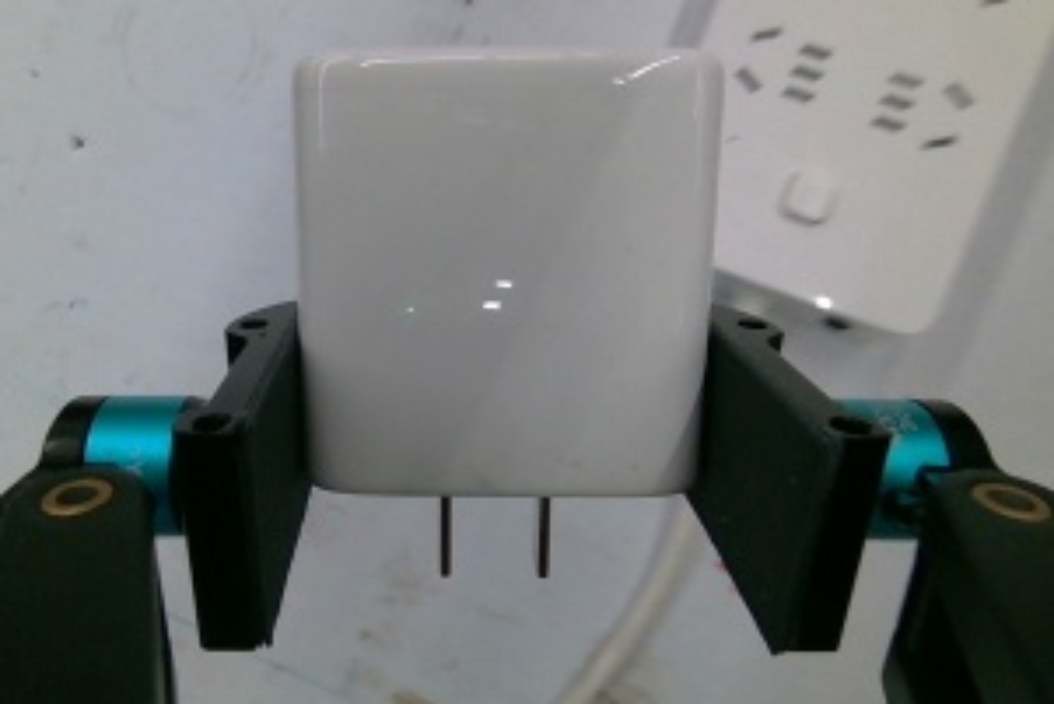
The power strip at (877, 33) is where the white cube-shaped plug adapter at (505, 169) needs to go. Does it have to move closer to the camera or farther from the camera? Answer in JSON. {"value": "farther"}
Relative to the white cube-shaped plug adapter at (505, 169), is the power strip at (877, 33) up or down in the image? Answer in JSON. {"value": "up"}
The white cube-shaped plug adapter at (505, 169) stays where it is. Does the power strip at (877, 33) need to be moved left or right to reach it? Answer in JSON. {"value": "left"}
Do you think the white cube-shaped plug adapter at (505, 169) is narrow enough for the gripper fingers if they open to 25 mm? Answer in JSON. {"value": false}
